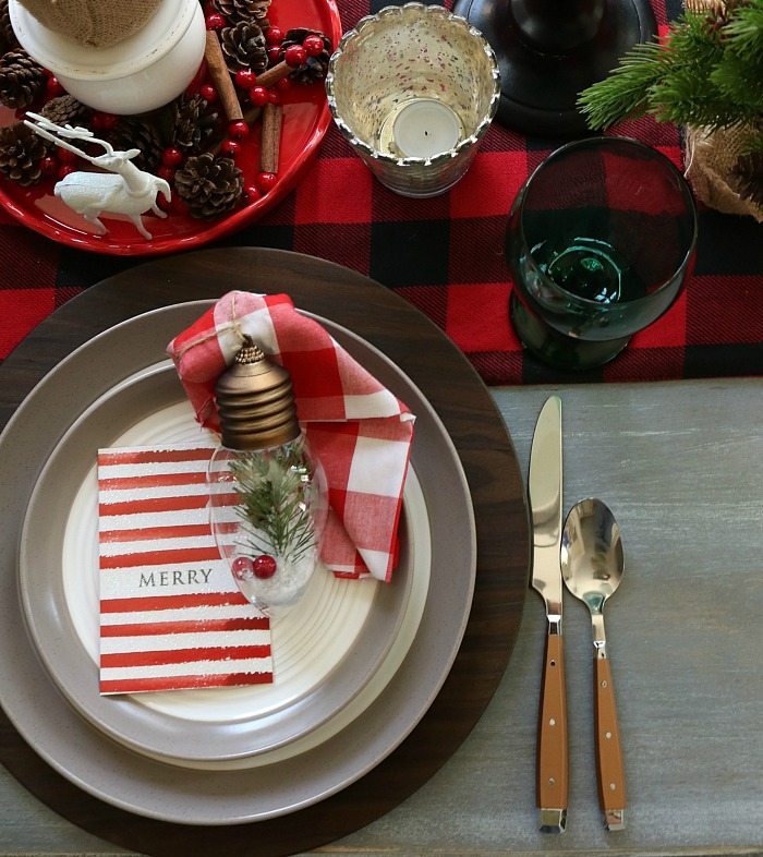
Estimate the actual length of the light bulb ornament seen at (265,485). Roughly 6in.
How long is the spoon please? Looks like 7in.
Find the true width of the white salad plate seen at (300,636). roughly 8in
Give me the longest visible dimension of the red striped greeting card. I make the red striped greeting card about 5in.
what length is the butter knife Somewhere around 9in.
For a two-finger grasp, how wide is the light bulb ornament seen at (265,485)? It measures about 2in.
